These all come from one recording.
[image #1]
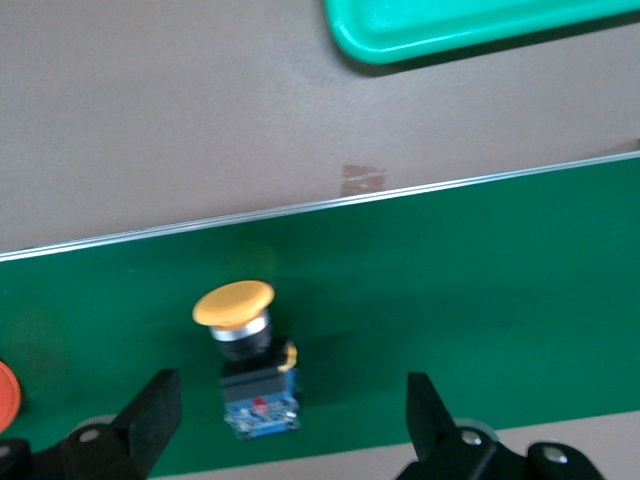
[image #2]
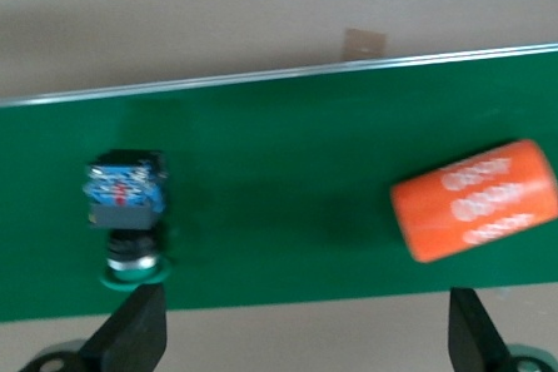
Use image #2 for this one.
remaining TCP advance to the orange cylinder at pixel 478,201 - 9.3 centimeters.
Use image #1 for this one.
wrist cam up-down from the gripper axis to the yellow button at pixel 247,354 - Up 0.4 centimeters.
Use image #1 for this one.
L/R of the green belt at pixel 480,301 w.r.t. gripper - Right.
